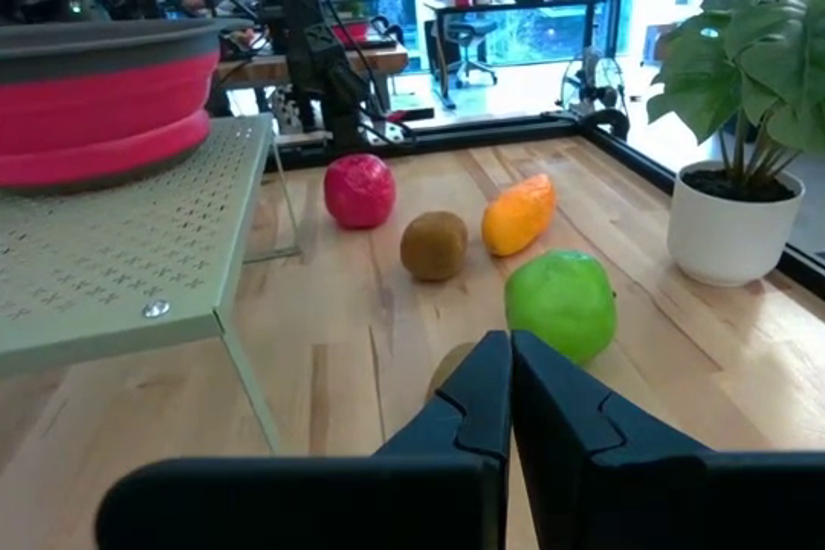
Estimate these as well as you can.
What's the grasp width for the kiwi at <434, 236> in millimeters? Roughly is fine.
56 millimetres
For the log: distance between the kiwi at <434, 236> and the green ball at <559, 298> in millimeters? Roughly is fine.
Close to 149 millimetres.
